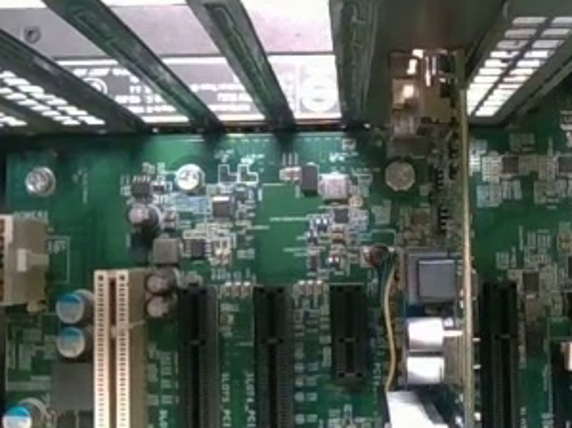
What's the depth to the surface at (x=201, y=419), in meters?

The camera is 0.209 meters from the surface at (x=201, y=419).

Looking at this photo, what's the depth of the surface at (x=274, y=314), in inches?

I'd say 8.2 inches.

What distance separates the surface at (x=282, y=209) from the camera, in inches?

About 8.3 inches from the camera.

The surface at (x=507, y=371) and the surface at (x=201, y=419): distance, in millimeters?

About 85 millimeters, straight-line.

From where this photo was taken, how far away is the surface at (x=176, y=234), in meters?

Its depth is about 0.214 meters.

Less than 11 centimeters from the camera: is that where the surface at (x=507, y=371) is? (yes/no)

no

